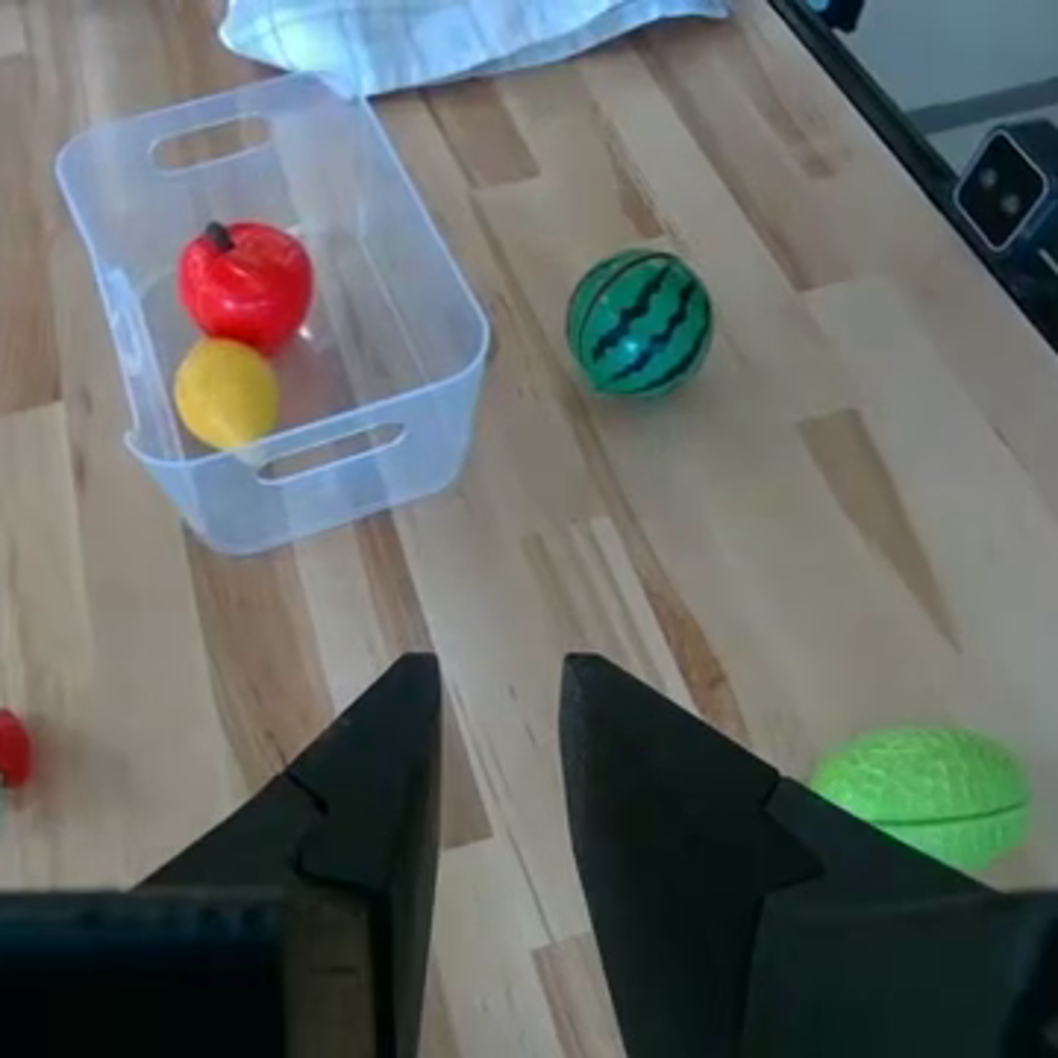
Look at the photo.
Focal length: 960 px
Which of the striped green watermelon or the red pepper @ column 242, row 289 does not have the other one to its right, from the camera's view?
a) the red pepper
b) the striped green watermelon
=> b
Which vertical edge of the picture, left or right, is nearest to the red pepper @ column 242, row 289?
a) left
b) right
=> a
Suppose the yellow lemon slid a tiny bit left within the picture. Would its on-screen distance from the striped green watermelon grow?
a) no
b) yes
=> b
